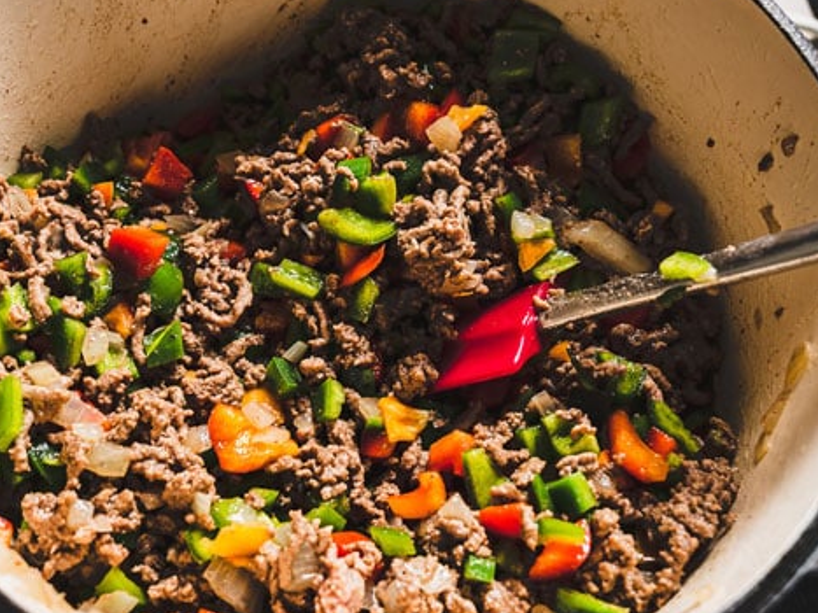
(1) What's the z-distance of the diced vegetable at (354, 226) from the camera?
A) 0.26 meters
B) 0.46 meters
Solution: B
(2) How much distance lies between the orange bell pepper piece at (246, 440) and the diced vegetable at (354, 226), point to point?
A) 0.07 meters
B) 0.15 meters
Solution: A
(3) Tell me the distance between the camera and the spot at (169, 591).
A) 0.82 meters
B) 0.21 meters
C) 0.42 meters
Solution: C
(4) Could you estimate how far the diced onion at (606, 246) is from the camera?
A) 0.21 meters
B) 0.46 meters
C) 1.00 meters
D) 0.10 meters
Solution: B
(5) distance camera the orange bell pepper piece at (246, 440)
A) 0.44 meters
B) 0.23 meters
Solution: A
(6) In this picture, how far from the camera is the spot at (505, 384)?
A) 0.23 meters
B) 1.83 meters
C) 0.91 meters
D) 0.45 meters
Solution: D
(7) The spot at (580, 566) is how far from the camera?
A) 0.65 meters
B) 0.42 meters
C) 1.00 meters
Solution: B
